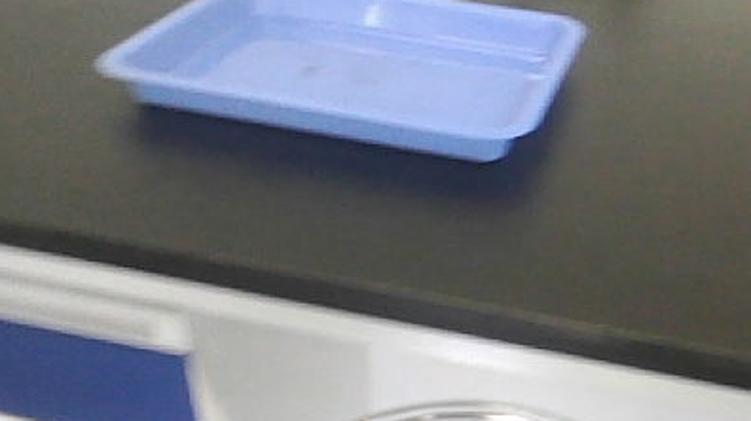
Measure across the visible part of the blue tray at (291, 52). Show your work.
Actual span ≈ 33.3 cm
Edge pixels: (144, 30), (555, 93)
Apparent span = √((555 - 144)² + (93 - 30)²) = 416 px
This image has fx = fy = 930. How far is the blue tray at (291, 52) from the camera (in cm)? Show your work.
Depth = focal length · actual span / apparent span = 930 · 33.3 / 416 = 74.4 cm
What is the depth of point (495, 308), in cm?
52.0
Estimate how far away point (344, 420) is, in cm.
80.5
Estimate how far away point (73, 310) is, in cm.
64.9
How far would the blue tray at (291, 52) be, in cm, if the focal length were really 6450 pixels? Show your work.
Depth = focal length · actual span / apparent span = 6450 · 33.3 / 416 = 516.3 cm
